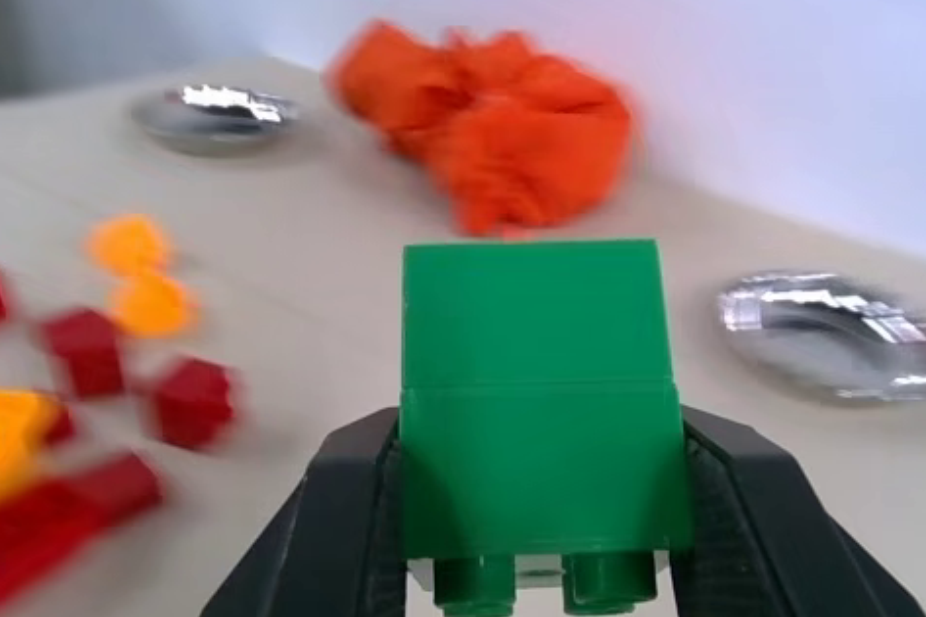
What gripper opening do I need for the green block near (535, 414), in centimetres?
3.2 cm
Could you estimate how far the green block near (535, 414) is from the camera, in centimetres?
8.9 cm
